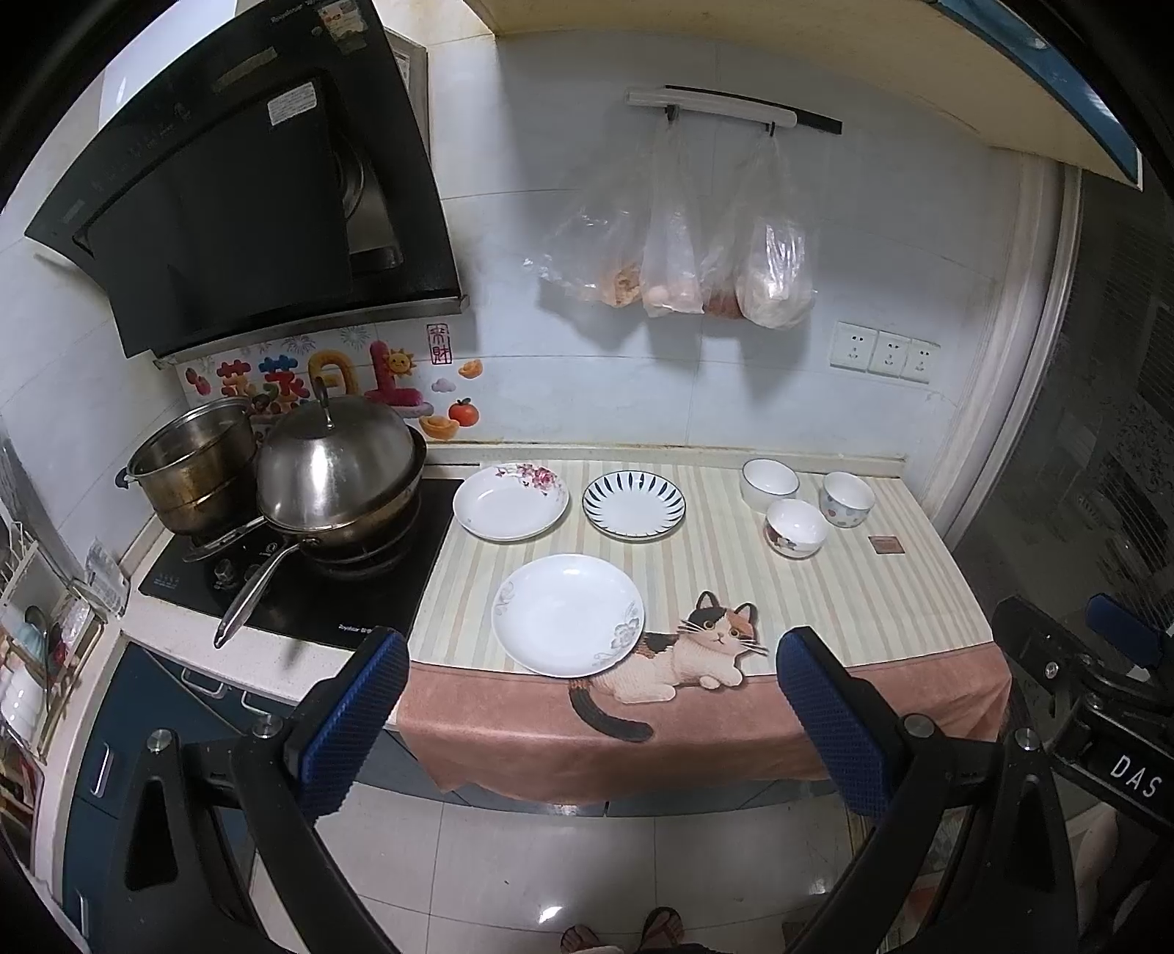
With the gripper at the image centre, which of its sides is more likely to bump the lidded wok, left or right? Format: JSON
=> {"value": "left"}
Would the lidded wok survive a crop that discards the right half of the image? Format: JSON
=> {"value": "yes"}
